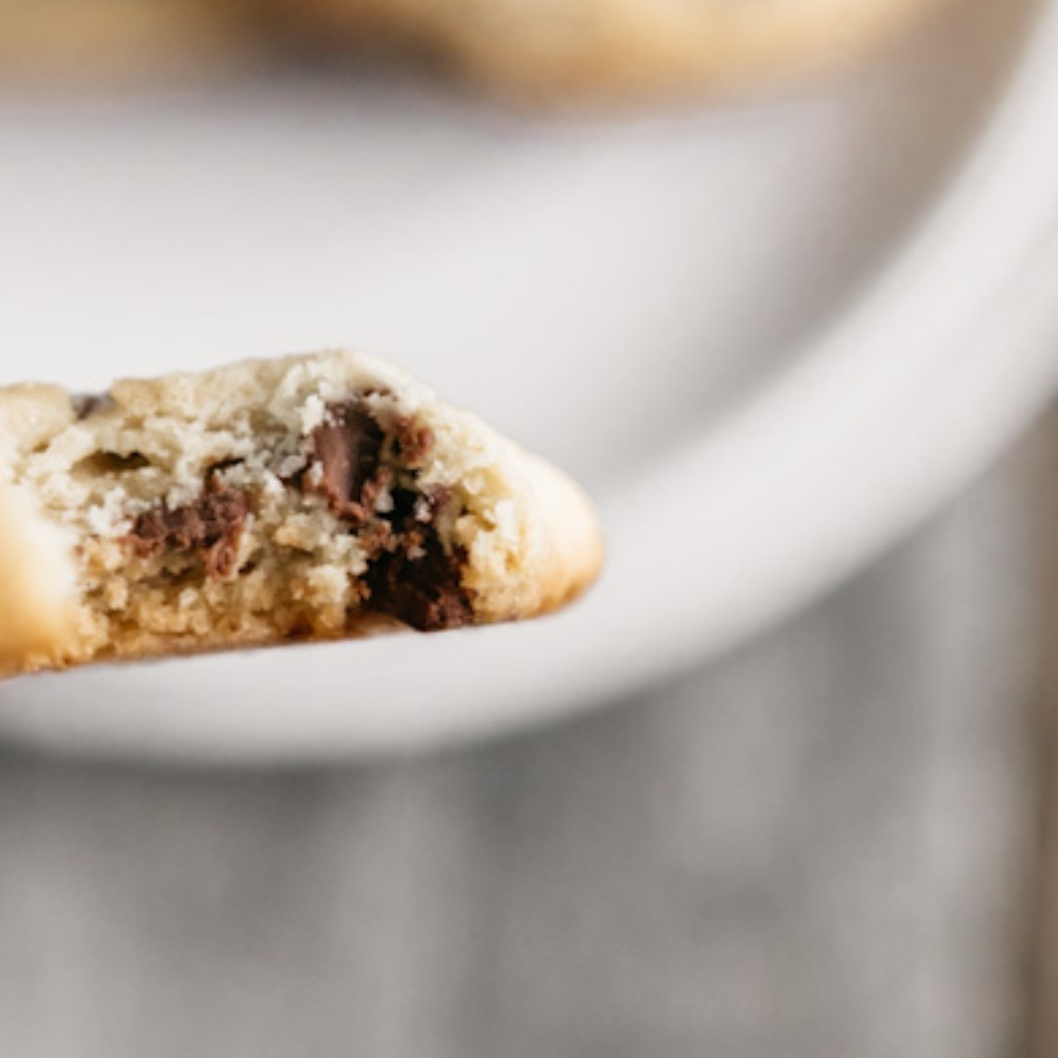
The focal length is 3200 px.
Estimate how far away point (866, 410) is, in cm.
23.2
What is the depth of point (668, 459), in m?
0.23
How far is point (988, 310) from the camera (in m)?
0.23
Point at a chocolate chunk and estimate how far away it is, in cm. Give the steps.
Location: (389, 511)
Edge pixels: (343, 400), (438, 628)
Span in the image = √((438 − 343)² + (628 − 400)²) = 247 px
Actual span ≈ 1.2 cm
Depth = focal length × actual span ÷ span in the image = 3200 × 1.2 ÷ 247 = 15.5 cm
